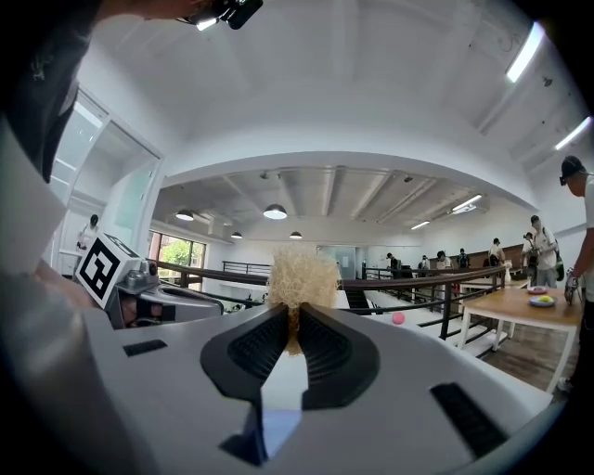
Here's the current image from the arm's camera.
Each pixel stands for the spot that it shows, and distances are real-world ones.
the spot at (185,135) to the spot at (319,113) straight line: 210 cm.
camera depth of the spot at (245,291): 632 cm.
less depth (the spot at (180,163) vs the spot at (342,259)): The spot at (180,163).
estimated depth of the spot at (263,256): 655 cm.
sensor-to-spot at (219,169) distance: 145 cm.
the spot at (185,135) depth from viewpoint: 161 cm.
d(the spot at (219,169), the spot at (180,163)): 74 cm.
